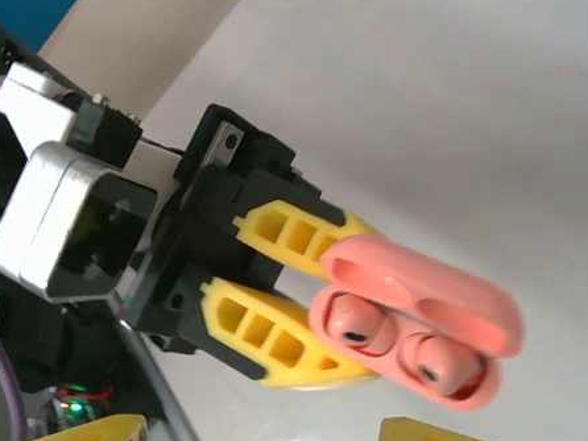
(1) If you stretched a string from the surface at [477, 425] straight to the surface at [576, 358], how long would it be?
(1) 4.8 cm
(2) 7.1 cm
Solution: (2)
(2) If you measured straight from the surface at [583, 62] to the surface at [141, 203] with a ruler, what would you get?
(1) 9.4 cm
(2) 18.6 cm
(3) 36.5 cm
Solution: (3)
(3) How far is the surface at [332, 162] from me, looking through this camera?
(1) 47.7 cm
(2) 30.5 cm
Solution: (1)
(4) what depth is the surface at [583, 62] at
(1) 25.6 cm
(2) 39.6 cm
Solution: (2)
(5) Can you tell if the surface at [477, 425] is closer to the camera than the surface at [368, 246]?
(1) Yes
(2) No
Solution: (2)
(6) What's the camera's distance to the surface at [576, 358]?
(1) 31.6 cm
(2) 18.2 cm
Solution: (1)
